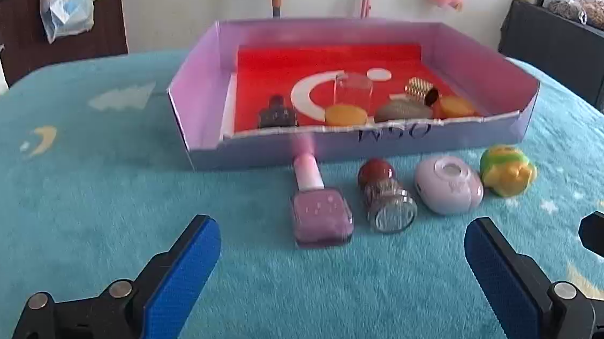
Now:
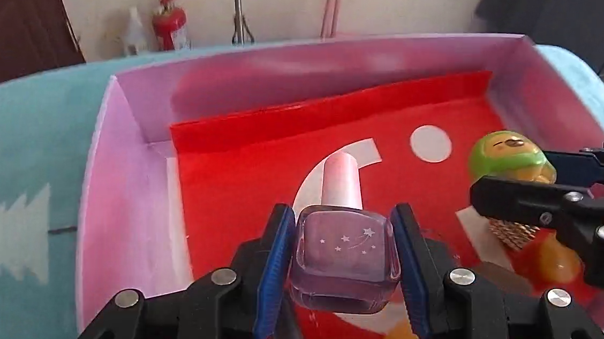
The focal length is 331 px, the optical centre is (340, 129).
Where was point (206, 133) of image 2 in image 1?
[255, 58]
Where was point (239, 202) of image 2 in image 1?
[267, 85]
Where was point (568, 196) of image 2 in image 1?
moved
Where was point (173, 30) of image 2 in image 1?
hidden
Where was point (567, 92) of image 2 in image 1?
[463, 38]
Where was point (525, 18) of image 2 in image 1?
hidden
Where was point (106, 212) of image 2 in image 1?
[205, 54]
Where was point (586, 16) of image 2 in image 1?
[574, 67]
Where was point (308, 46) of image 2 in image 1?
[308, 19]
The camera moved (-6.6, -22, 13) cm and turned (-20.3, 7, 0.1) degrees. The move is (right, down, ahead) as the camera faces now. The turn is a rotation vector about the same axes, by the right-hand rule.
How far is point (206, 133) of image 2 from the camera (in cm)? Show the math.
Match in image 1: (255, 58)
Lens distortion: too large to triangulate
Estimated depth ≈ 19.6 cm
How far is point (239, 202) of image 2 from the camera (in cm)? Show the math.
Match in image 1: (267, 85)
Lens distortion: small
With the camera's turn undone = (267, 85) rotated by (20.3, -7, -0.1) degrees = (210, -51)
Disparity in y = -51 − 202 = -253 px
Pixels from centre = -51 − 129 = -180 px
Depth = (focal length × move down − pixels from centre × move ahead) ÷ disparity = (331 × (-22) − (-180) × 13) ÷ (-253) = (-7282 − (-2340)) ÷ (-253) = -4942 ÷ (-253) = 19.5 cm
